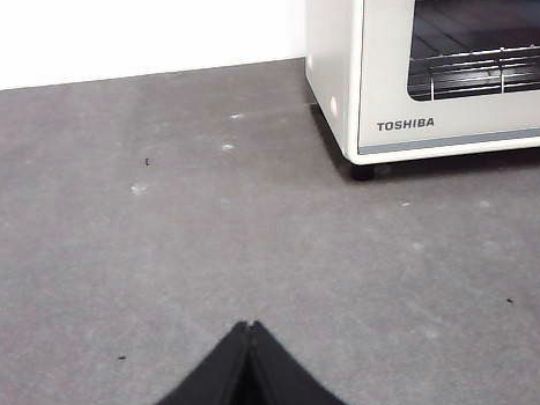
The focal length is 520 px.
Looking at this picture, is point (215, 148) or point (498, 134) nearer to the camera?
point (498, 134)

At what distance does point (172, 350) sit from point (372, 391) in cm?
10.7

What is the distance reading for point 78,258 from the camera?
0.357m

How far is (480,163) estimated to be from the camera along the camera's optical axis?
44.4 cm

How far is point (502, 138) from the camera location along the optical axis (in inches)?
16.03

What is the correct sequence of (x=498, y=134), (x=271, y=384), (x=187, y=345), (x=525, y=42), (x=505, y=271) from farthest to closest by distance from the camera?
(x=498, y=134) > (x=525, y=42) > (x=505, y=271) > (x=187, y=345) > (x=271, y=384)

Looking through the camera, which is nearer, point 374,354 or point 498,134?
point 374,354

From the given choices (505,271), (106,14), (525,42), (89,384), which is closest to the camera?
(89,384)

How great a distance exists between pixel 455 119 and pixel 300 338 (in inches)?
8.31

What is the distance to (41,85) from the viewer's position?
683 mm

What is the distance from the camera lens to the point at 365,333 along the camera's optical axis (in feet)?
0.938

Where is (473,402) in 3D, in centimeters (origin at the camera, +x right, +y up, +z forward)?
(9.5, -9.4, 24.6)

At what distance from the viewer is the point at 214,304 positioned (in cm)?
31.1

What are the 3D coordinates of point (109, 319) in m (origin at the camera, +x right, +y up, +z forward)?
(-0.095, -0.069, 0.303)

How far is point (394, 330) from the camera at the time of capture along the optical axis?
0.944ft

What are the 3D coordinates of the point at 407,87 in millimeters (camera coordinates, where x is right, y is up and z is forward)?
(96, 80, 378)

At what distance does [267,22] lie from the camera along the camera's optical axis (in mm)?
673

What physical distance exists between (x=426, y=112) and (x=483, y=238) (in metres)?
0.100

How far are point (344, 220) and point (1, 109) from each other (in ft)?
1.521

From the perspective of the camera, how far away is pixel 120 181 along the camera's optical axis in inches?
17.76

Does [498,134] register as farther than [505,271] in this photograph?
Yes

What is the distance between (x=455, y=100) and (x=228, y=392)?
13.56 inches

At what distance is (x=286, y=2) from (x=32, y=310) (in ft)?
1.632
